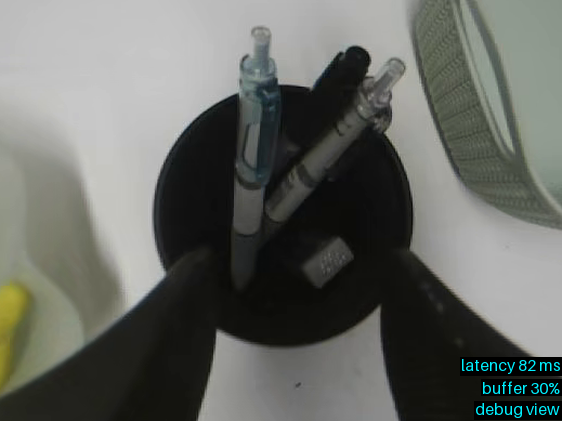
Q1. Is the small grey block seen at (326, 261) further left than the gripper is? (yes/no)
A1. No

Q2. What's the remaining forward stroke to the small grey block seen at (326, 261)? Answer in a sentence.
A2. Moving straight along its axis, the tool tip reaches the level of the small grey block seen at (326, 261) after 5.8 cm.

